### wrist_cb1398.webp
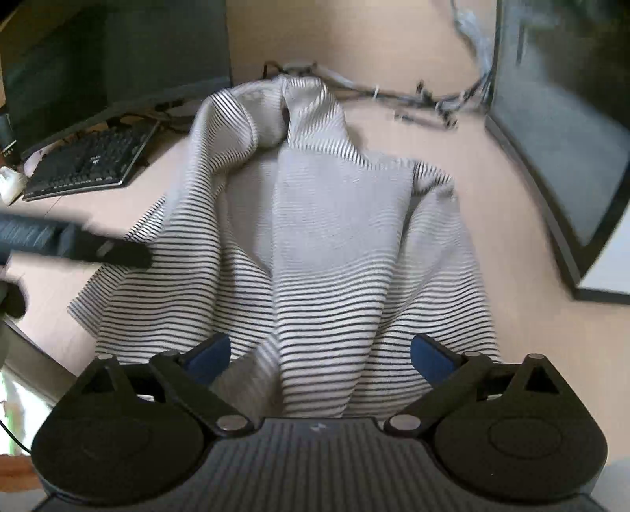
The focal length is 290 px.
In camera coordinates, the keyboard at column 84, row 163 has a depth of 36 centimetres.
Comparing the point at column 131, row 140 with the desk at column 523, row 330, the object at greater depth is the point at column 131, row 140.
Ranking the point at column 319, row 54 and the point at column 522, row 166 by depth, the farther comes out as the point at column 319, row 54.
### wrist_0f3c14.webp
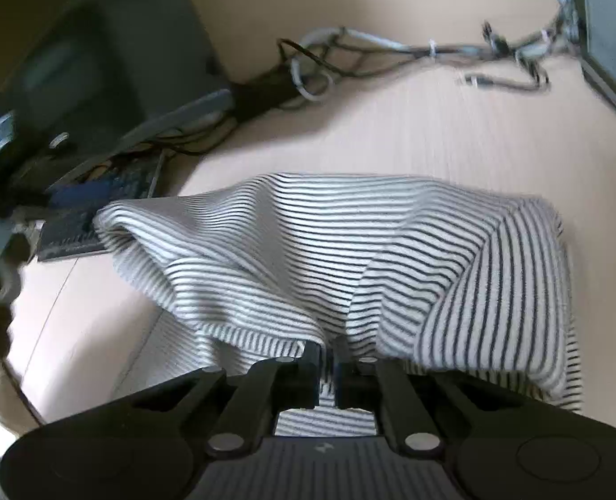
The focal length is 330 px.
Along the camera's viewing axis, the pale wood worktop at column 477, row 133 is 26 centimetres out.
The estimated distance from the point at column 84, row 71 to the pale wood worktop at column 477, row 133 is 42 centimetres.
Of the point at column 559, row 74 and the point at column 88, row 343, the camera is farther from the point at column 88, row 343.
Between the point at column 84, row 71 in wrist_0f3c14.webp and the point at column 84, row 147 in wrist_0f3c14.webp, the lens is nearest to the point at column 84, row 71 in wrist_0f3c14.webp.
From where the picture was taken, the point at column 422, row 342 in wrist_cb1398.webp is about 12 centimetres away.
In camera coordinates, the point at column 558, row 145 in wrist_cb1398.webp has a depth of 19 centimetres.
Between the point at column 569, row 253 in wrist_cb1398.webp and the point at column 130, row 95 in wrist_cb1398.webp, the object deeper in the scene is the point at column 130, row 95 in wrist_cb1398.webp.
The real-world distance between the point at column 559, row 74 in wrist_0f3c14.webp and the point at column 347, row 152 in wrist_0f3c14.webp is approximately 27 centimetres.
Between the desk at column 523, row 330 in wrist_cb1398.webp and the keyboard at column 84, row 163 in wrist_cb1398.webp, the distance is 61 centimetres.
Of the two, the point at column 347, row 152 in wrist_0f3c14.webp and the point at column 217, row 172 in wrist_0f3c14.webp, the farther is the point at column 217, row 172 in wrist_0f3c14.webp.
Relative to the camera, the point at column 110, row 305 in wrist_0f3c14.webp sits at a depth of 34 centimetres.
